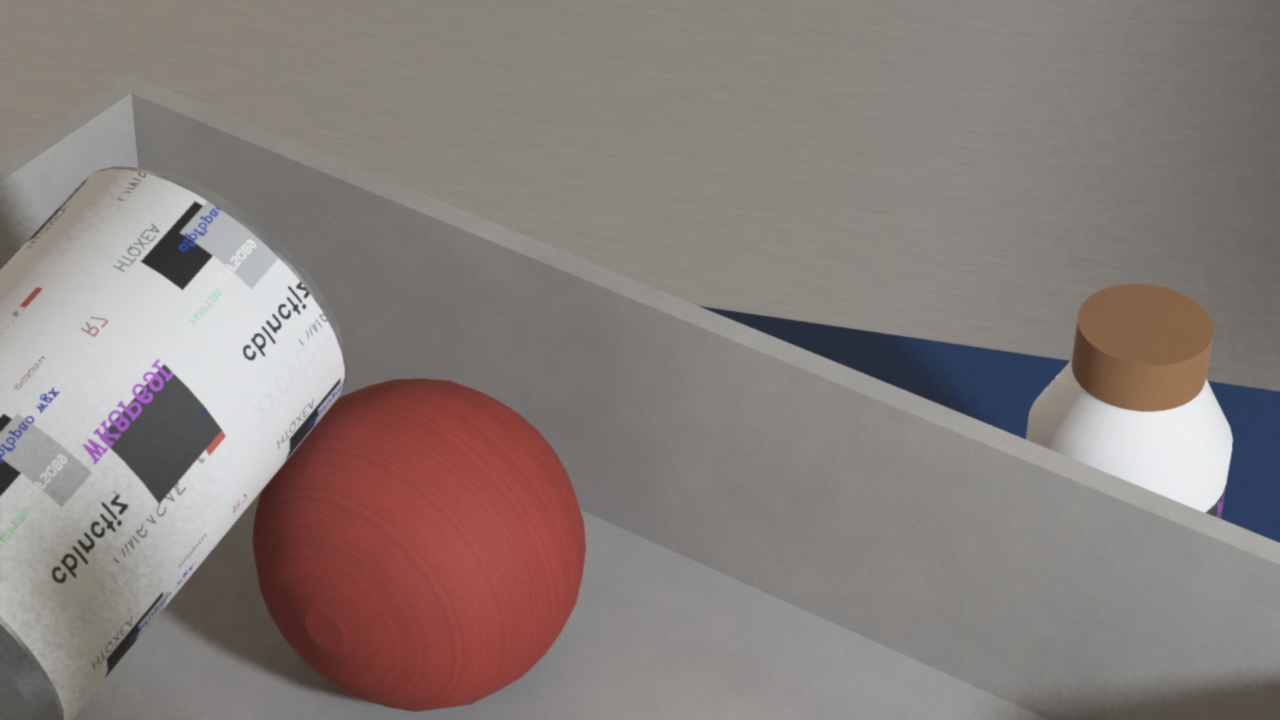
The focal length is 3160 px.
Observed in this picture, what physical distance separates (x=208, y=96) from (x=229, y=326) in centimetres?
148.1

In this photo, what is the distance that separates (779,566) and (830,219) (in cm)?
127.0

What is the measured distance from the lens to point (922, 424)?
2.333 feet

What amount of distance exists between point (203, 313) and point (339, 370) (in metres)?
0.041

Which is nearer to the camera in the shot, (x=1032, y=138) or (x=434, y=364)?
(x=434, y=364)

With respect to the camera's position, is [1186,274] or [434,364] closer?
[434,364]

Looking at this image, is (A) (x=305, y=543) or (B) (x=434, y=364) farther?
(B) (x=434, y=364)

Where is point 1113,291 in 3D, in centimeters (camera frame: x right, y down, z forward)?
(10.6, -1.5, 70.9)

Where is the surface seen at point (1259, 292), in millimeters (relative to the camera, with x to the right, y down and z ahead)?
(386, -42, 1968)

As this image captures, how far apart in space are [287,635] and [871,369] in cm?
20.3

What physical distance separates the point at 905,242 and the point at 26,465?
1.400m

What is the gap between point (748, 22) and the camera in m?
2.210

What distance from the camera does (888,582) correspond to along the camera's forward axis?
29.29 inches

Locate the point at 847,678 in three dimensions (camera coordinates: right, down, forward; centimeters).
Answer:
(4.9, 7.5, 74.7)

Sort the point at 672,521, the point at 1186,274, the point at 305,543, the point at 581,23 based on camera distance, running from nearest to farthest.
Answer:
1. the point at 305,543
2. the point at 672,521
3. the point at 1186,274
4. the point at 581,23

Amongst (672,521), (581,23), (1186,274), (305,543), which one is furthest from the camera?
(581,23)

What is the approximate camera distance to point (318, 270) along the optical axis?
804 mm

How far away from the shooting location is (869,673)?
74.9 centimetres

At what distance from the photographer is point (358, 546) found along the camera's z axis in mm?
689

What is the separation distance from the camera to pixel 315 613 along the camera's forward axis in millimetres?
700

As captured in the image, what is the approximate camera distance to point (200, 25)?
2.194 m

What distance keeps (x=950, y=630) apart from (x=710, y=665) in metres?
0.058

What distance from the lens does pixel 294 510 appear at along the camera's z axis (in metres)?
0.699
